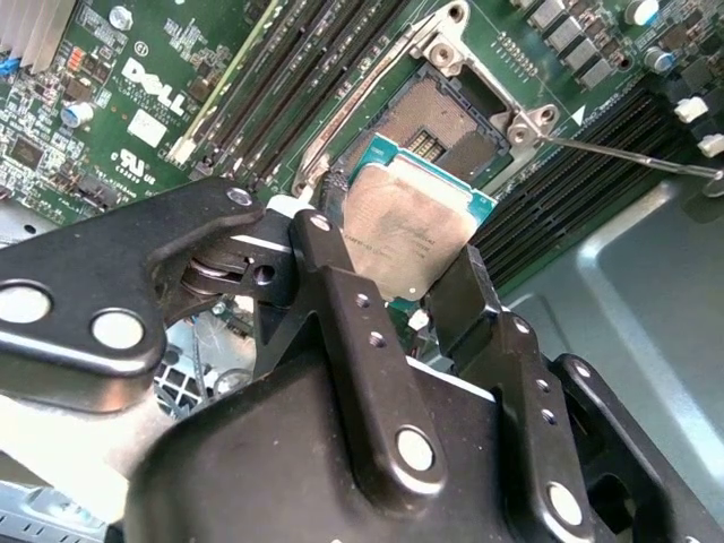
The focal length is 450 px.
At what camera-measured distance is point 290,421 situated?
6.3 cm

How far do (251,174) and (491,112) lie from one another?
0.104 m

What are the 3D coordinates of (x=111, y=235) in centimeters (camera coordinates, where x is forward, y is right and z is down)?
(7.3, -4.1, -0.5)

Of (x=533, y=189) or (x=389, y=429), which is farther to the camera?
(x=533, y=189)

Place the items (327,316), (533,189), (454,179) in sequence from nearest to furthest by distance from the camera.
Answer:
1. (327,316)
2. (454,179)
3. (533,189)

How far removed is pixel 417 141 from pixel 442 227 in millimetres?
62

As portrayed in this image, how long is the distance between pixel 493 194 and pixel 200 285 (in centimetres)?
14.7

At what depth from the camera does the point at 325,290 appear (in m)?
0.086

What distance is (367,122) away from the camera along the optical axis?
0.185 meters

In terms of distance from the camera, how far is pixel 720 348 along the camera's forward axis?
149mm

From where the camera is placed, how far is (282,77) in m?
0.173

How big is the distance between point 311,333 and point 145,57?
0.480ft

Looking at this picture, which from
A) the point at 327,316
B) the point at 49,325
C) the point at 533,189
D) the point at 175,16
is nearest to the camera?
the point at 49,325

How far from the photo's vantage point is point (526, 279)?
0.233 m

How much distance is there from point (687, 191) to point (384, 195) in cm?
14.8

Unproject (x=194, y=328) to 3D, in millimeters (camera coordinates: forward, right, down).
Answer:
(267, -100, 36)

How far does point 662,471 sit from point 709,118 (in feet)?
0.462

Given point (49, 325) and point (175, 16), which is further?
point (175, 16)

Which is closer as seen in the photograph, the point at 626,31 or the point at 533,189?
the point at 626,31

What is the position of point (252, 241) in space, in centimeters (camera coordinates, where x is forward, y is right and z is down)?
(10.1, -2.4, -0.6)

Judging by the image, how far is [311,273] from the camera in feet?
0.306

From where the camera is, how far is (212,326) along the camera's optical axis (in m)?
0.255

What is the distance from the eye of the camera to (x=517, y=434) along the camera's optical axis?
79mm
